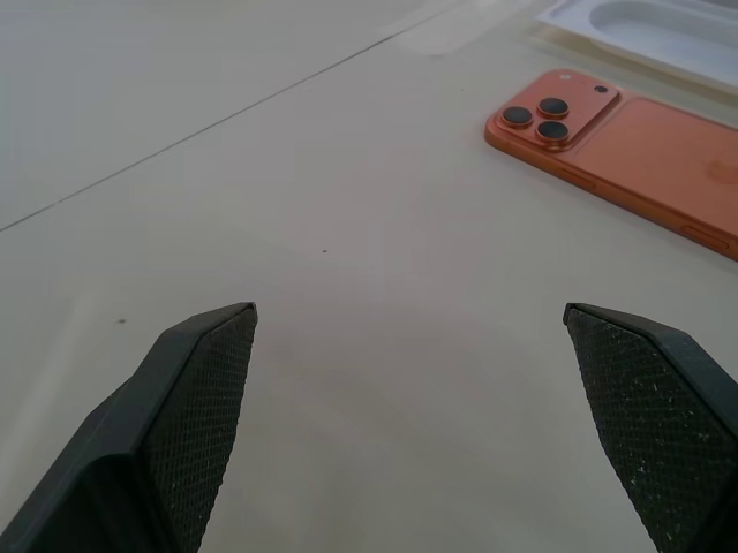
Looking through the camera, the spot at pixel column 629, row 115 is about 22.8 cm away.
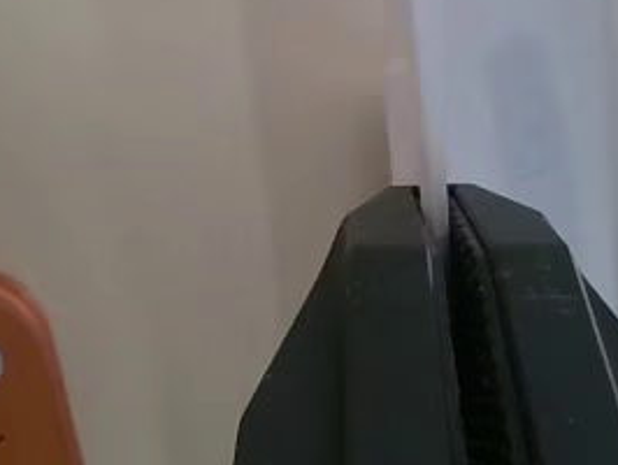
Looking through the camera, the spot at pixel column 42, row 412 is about 13.9 cm away.
